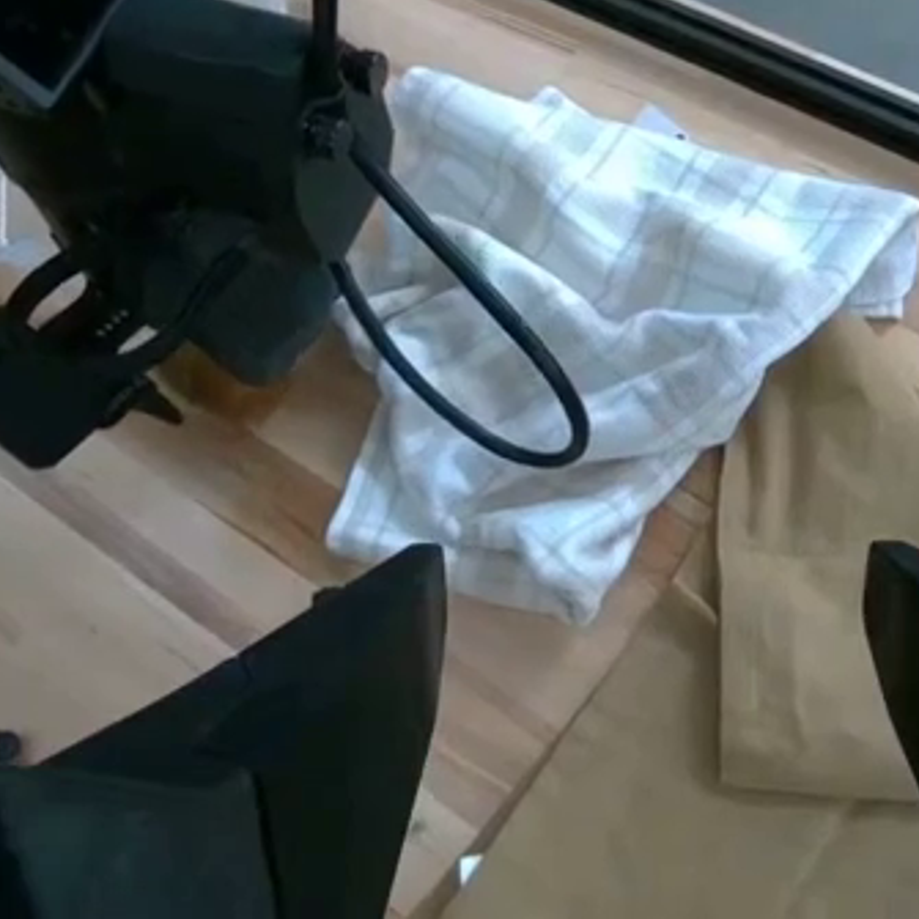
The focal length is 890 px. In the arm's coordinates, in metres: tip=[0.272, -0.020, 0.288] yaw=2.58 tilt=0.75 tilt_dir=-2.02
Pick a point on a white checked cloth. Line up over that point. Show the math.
White checked cloth: pixel (670, 256)
Where the gripper would land: (679, 727)
Gap right in the picture ≈ 0.004 m
Gap up in the picture ≈ 0.206 m
Picture right, in the arm's axes = (cos(yaw), sin(yaw)) = (cos(2.58), sin(2.58)) = (-0.846, 0.533)
Picture up, in the arm's axes = (-sin(yaw), cos(yaw)) = (-0.533, -0.846)
Move = gap right × picture right + gap up × picture up = 0.004 × (-0.846, 0.533) + 0.206 × (-0.533, -0.846) = (-0.113, -0.172) m
Target = tip + move = (0.272, -0.020) + (-0.113, -0.172) = (0.159, -0.192) m
Length of the move = √((-0.113)² + (-0.172)²) = 0.206 m
Already lined up (within 0.02 m)? 0.206 ≥ 0.02, so no
